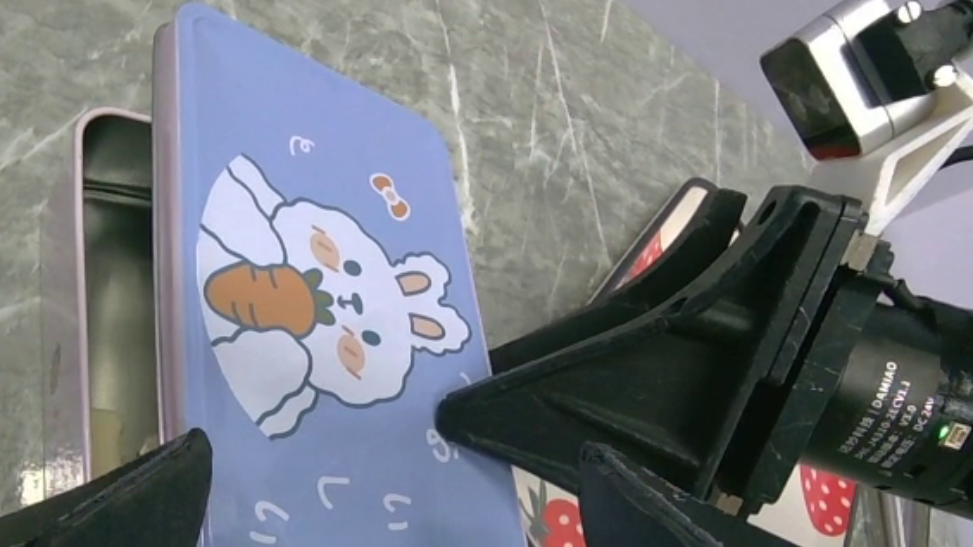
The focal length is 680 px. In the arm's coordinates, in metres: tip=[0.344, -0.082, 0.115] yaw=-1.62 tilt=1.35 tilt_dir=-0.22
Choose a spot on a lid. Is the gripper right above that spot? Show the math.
Lid: at (320, 308)
Going straight down, the gripper lands at: (301, 490)
Error right in the picture ≈ 0.000 m
Error up in the picture ≈ 0.056 m
Picture right, in the arm's axes = (cos(yaw), sin(yaw)) = (cos(-1.62), sin(-1.62)) = (-0.049, -0.999)
Picture up, in the arm's axes = (-sin(yaw), cos(yaw)) = (0.999, -0.049)
Move = error right × picture right + error up × picture up = 0.000 × (-0.049, -0.999) + 0.056 × (0.999, -0.049) = (0.056, -0.003) m
Target = tip + move = (0.344, -0.082) + (0.056, -0.003) = (0.400, -0.085) m
Distance to move = √(0.056² + (-0.003)²) = 0.056 m
Lined up (within 0.02 m)? 0.056 ≥ 0.02, so no
